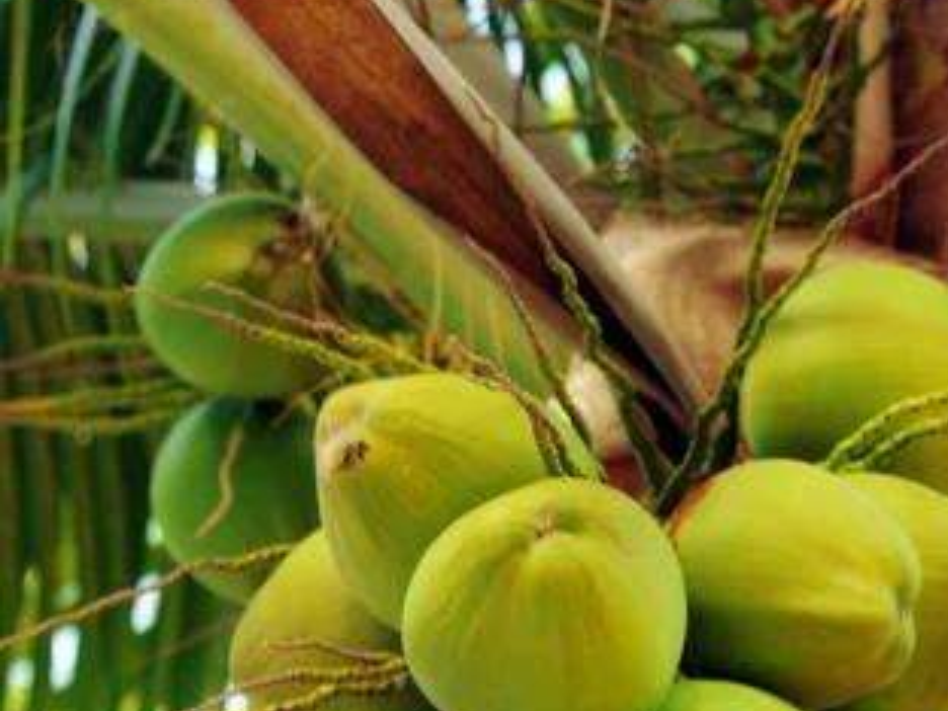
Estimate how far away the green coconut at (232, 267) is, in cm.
171.3
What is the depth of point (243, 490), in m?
1.696
